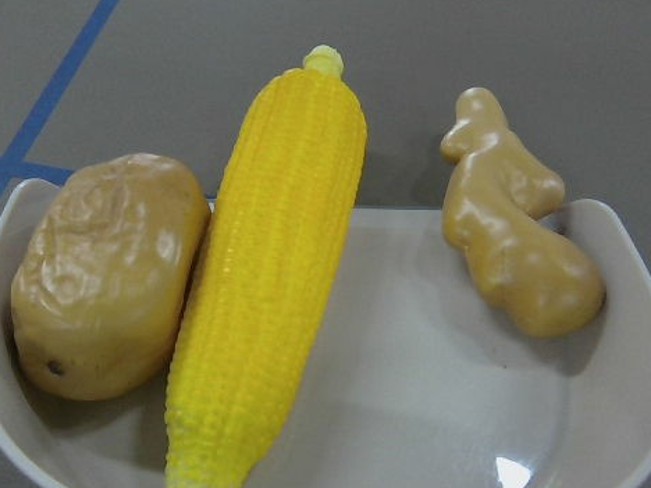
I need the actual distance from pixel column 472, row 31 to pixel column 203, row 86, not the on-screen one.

6.4 in

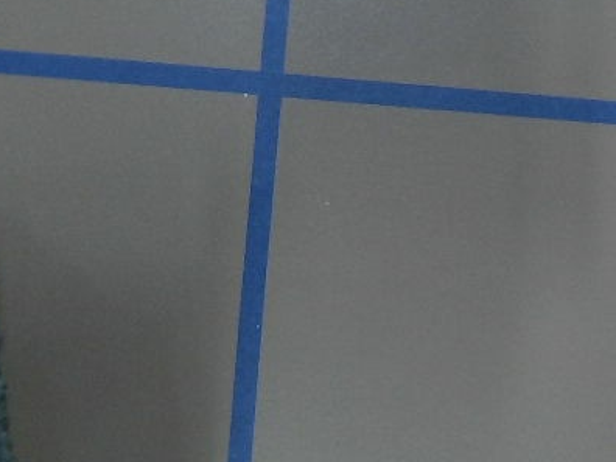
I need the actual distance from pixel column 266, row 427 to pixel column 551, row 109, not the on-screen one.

7.1 in

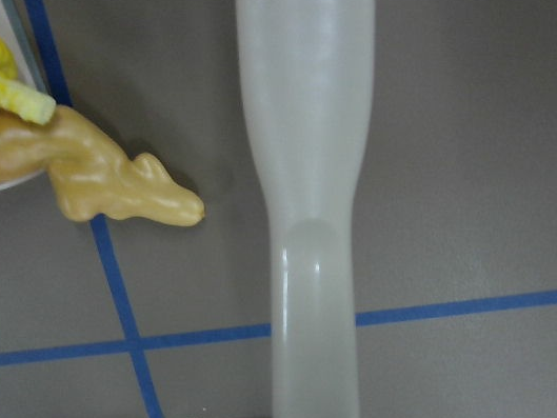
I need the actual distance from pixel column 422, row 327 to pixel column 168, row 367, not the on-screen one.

6.8 in

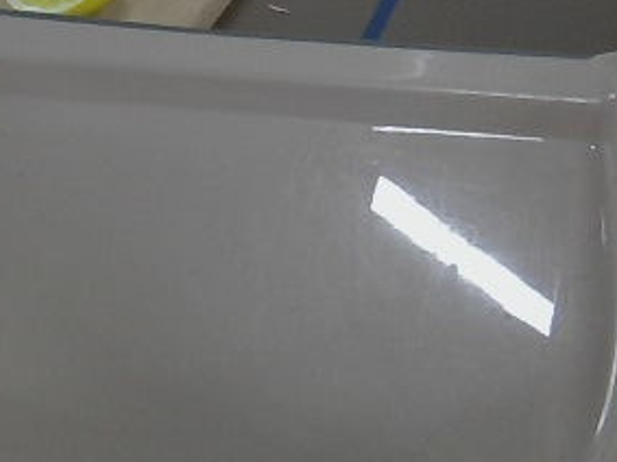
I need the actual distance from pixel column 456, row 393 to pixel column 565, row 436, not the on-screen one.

1.0 in

